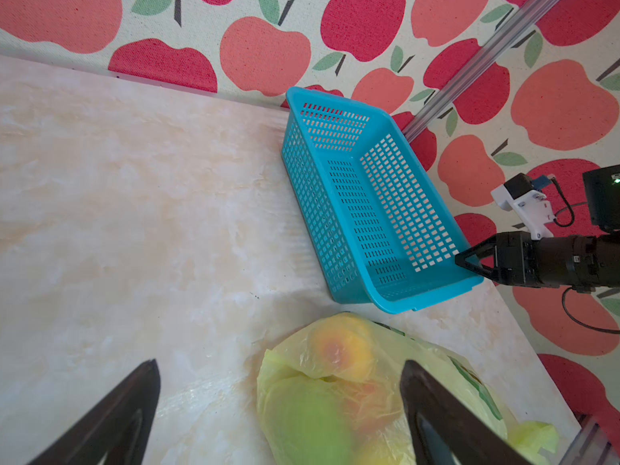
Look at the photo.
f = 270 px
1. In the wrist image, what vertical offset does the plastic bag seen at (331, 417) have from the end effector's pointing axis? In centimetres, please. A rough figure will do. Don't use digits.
down: sixteen centimetres
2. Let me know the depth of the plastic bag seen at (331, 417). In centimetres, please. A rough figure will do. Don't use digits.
twenty-three centimetres
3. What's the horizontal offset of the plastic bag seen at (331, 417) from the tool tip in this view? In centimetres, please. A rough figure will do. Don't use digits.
right: four centimetres
